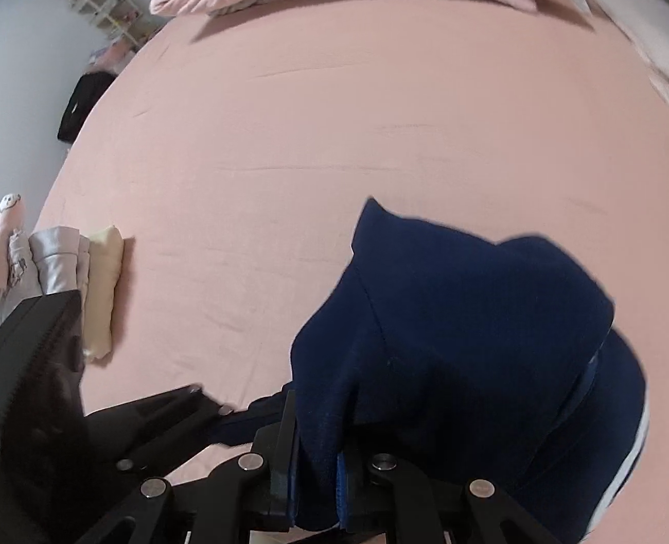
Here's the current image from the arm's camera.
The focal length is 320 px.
- What depth does the camera see point (224, 178) at?
- 0.379 meters
- In this image, is point (264, 318) over 0.4 meters away from the camera?
- no
- Please tell me the depth of point (423, 133) as seen from the camera.
- 0.308 meters
- How far does the camera sit from point (86, 203)?
- 0.533 meters
- Need depth of point (227, 84) from the camera.
- 0.482 meters
